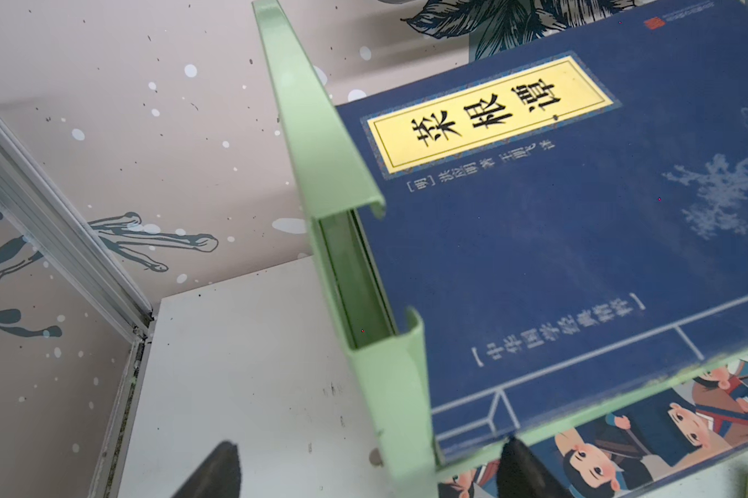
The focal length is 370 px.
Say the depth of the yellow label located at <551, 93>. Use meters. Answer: Its depth is about 0.150 m.
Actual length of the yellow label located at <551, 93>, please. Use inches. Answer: My estimate is 3.6 in.
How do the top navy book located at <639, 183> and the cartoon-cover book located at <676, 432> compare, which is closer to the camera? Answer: Pretty sure it's the top navy book.
